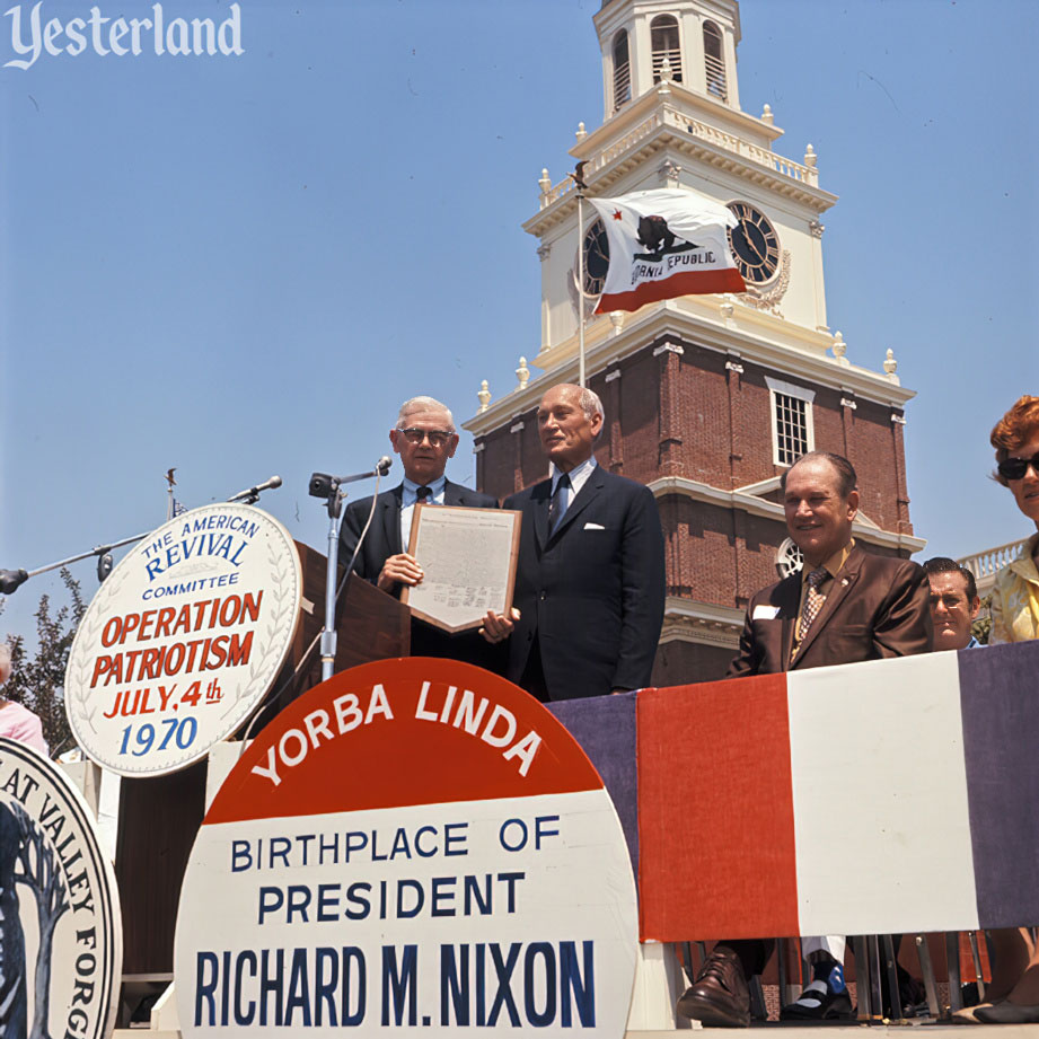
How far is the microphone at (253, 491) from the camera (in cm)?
726.2
